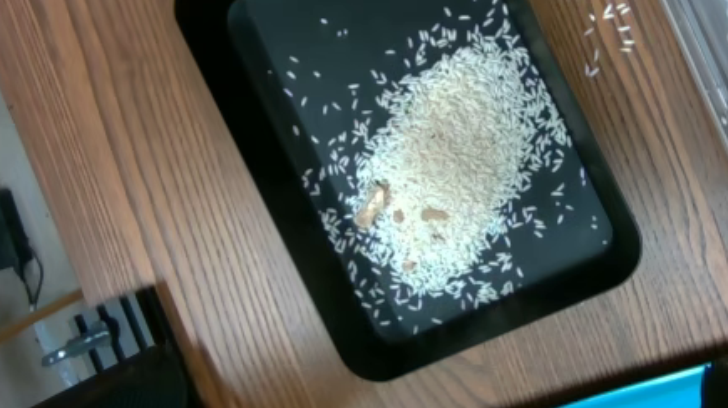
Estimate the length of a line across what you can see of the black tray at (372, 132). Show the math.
Actual size ≈ 19.9 cm
Endpoints: (258, 188), (546, 48)
Size in pixels = √((546 - 258)² + (188 - 48)²) = 320 px
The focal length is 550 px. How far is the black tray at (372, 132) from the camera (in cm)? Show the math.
Depth = focal length · actual size / size in pixels = 550 · 19.9 / 320 = 34.2 cm
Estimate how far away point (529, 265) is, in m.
0.34
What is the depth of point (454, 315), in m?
0.35
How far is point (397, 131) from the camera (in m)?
0.34
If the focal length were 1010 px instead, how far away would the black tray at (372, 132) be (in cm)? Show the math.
Depth = focal length · actual size / size in pixels = 1010 · 19.9 / 320 = 62.8 cm
